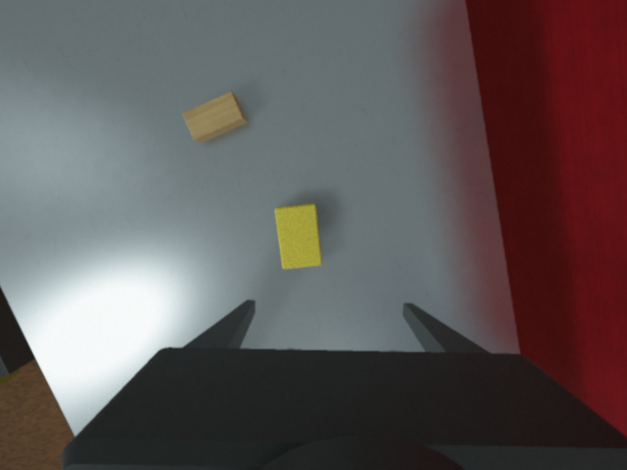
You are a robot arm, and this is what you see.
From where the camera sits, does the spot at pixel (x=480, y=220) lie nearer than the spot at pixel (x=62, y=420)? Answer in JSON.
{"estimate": true}

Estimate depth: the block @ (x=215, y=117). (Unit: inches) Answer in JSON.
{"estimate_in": 15.0}

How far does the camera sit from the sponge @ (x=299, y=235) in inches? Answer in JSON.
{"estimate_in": 16.1}

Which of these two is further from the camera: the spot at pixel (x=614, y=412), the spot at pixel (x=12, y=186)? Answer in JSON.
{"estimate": "spot at pixel (x=614, y=412)"}

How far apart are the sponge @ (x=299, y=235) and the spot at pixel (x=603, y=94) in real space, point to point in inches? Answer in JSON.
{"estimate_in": 20.4}

